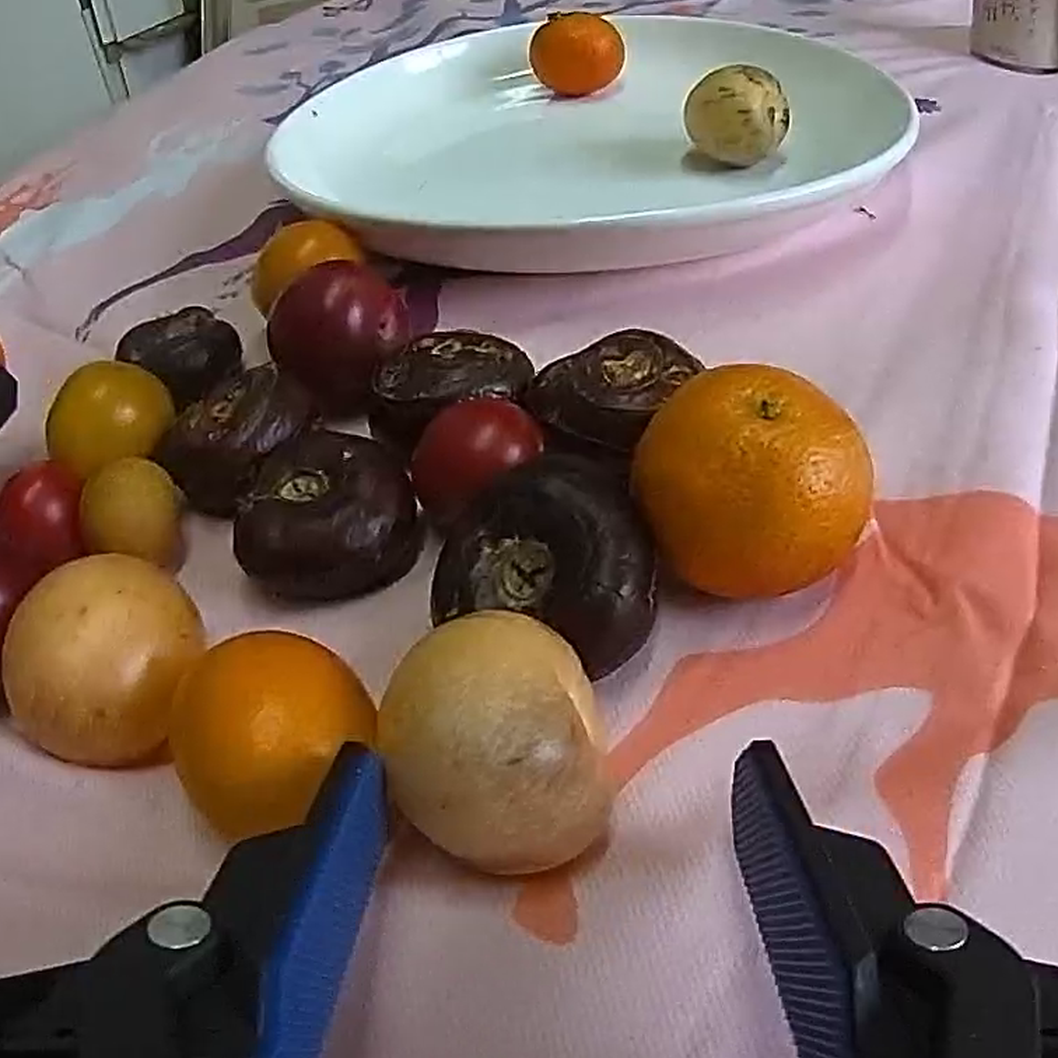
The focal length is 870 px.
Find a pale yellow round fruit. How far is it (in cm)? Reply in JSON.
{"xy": [497, 741], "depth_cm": 11.8}
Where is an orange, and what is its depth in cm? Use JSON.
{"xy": [270, 731], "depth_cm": 12.5}
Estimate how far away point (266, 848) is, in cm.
8.8
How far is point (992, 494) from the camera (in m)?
0.18
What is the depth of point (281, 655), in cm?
13.4
